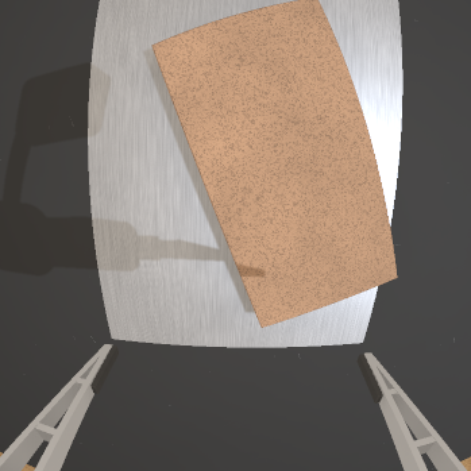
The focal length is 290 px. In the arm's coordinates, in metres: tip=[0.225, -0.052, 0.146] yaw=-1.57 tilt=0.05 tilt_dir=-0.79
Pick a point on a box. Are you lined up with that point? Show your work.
Box: pixel (282, 155)
Spot straight below the gripper: (236, 269)
Error right in the picture ~ 0.024 m
Error up in the picture ~ 0.079 m
Picture right, in the arm's axes = (cos(yaw), sin(yaw)) = (cos(-1.57), sin(-1.57)) = (0.001, -1.000)
Picture up, in the arm's axes = (-sin(yaw), cos(yaw)) = (1.000, 0.001)
Move = error right * picture right + error up * picture up = 0.024 * (0.001, -1.000) + 0.079 * (1.000, 0.001) = (0.079, -0.024) m
Target = tip + move = (0.225, -0.052) + (0.079, -0.024) = (0.304, -0.076) m
Length of the move = sqrt(0.079**2 + (-0.024)**2) = 0.083 m
Lined up (within 0.02 m)? 0.083 >= 0.02, so no
